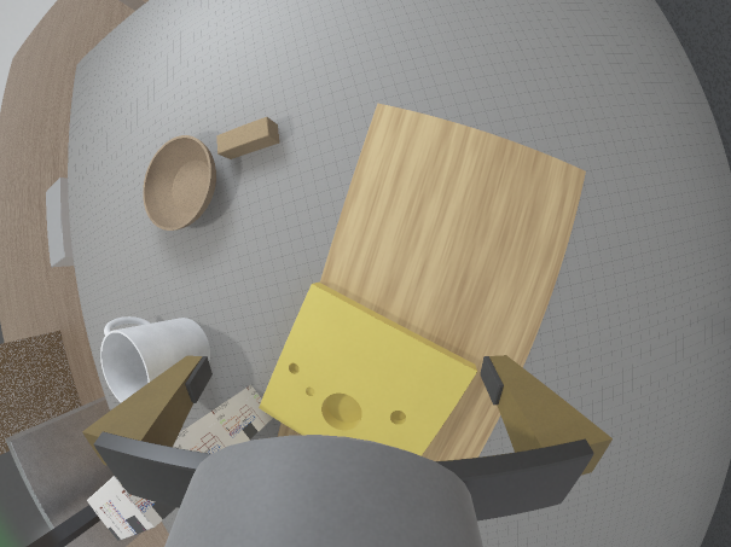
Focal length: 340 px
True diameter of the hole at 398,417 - 2 centimetres
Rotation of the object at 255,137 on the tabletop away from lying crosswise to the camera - 9 deg
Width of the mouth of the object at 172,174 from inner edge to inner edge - 12 centimetres
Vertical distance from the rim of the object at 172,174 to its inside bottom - 4 centimetres
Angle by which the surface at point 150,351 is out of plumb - 2 deg
